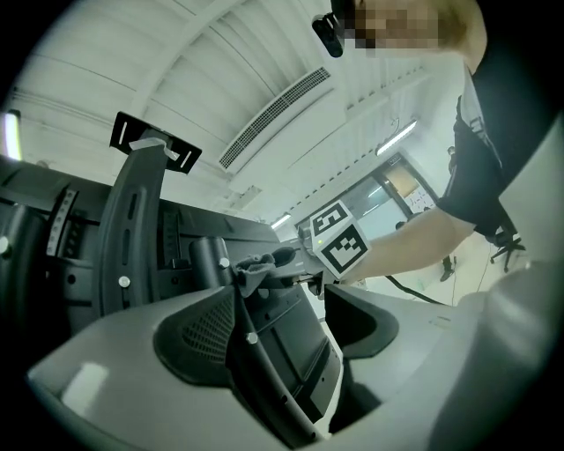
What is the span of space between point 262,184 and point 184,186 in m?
1.044

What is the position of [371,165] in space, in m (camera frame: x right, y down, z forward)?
(2.309, -1.480, 2.918)

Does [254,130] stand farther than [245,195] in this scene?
No

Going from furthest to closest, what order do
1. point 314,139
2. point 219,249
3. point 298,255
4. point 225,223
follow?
point 314,139
point 225,223
point 298,255
point 219,249

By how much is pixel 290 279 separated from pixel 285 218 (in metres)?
2.591

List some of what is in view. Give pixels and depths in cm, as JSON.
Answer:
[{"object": "cloth", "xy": [256, 269], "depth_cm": 18.1}]

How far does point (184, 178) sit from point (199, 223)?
1.567 m

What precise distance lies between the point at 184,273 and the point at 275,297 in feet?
0.610

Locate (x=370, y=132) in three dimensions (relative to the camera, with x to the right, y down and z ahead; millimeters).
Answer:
(1770, -1800, 2080)

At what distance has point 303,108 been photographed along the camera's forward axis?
1.060 m

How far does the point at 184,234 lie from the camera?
0.870 feet

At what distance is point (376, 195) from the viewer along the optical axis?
9.923 ft

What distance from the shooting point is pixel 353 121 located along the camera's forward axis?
147.2 cm

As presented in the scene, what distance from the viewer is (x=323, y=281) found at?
0.546 ft

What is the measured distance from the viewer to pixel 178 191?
59.04 inches

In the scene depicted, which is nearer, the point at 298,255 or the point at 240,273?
the point at 240,273

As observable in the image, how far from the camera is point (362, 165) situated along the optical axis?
9.486ft

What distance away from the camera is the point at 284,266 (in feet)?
0.639
